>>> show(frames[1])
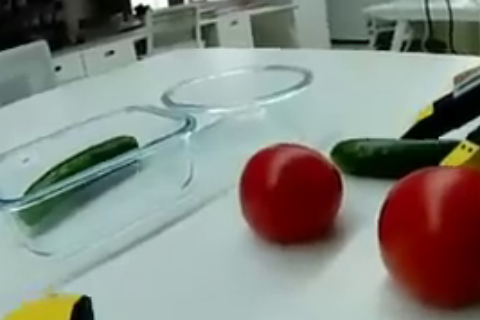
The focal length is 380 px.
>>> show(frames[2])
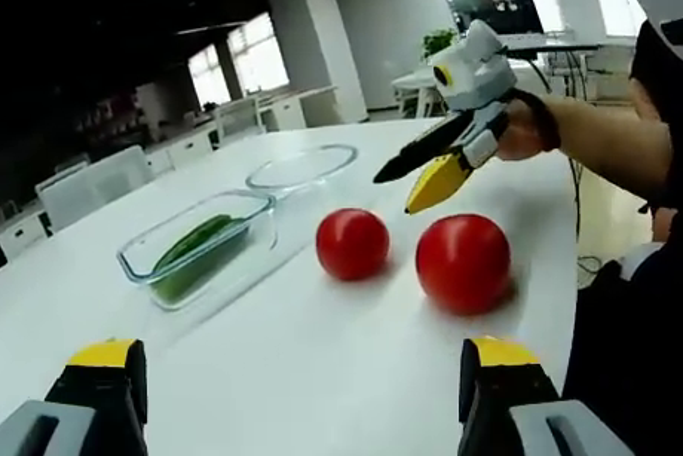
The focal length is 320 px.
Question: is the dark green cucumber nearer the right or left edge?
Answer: left

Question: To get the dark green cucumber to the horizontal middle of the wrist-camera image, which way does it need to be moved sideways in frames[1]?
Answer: right

